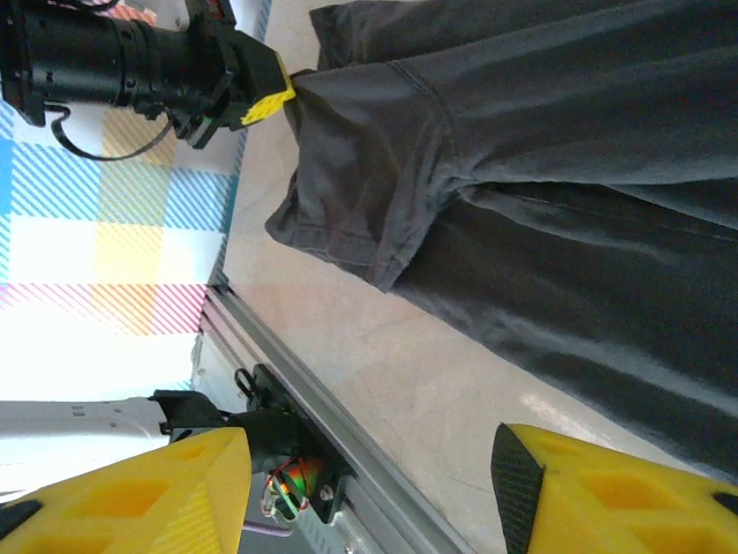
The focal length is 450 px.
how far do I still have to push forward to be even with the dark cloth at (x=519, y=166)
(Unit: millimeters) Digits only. 178
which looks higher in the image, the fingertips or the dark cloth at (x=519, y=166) the dark cloth at (x=519, y=166)
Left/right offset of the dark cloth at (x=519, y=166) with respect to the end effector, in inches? right: 3.2
